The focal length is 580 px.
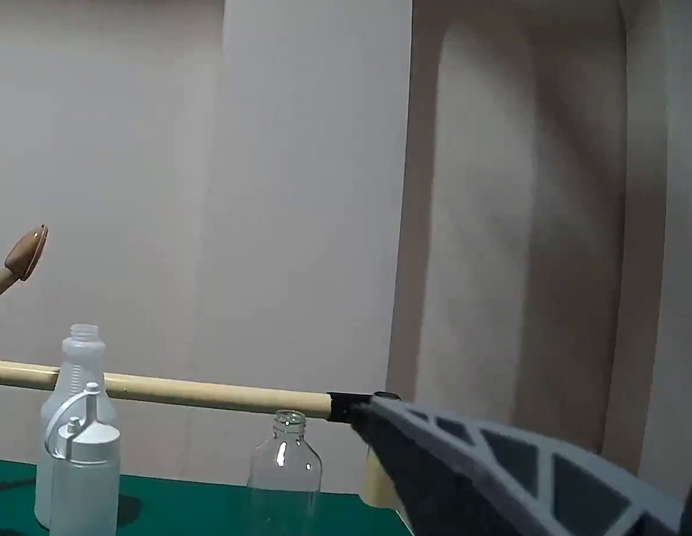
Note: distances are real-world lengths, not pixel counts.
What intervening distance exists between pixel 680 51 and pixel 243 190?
1.38 metres

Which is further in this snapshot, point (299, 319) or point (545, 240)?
point (545, 240)

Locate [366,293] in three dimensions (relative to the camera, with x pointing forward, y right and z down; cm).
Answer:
(154.2, 6.2, 6.8)

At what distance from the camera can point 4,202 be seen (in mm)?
1466

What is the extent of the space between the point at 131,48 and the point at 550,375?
5.242ft

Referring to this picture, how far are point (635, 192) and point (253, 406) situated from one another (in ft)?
5.39

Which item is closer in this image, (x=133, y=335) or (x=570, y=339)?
(x=133, y=335)

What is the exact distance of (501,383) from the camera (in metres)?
1.85

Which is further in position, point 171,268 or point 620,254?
point 620,254

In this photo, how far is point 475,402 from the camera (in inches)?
72.02

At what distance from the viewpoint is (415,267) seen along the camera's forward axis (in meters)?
1.78

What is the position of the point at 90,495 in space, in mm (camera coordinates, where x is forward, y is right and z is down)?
(385, -178, 169)

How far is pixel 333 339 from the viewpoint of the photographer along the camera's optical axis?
152.4 centimetres

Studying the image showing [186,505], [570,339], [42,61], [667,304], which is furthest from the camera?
[570,339]

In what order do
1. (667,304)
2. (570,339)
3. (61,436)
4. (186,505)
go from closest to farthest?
(61,436) → (186,505) → (667,304) → (570,339)

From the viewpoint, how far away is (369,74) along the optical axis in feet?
5.03

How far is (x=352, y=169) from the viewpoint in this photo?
1.53 metres

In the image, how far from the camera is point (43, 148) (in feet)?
4.89

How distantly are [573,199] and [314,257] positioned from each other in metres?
0.89

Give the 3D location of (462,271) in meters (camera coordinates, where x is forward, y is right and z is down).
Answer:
(1.812, 0.348, 0.013)

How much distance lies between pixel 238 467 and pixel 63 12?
1.39 meters

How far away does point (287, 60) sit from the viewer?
147.8 cm

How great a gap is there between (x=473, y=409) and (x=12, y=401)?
1.36 m
